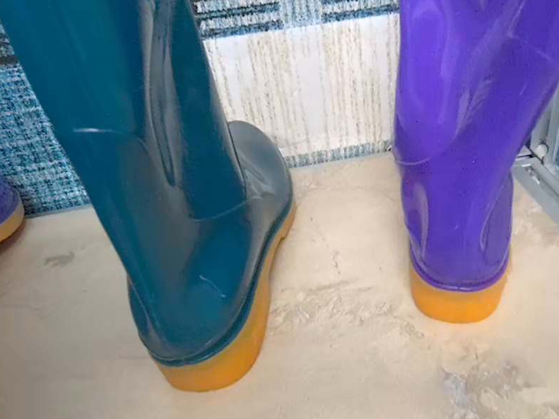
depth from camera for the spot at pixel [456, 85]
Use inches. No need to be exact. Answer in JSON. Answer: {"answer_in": 9}
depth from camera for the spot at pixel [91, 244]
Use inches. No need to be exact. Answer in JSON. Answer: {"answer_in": 16}
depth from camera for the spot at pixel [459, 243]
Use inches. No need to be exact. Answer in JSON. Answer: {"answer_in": 9}
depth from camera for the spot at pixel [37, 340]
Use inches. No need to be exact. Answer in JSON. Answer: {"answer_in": 13}
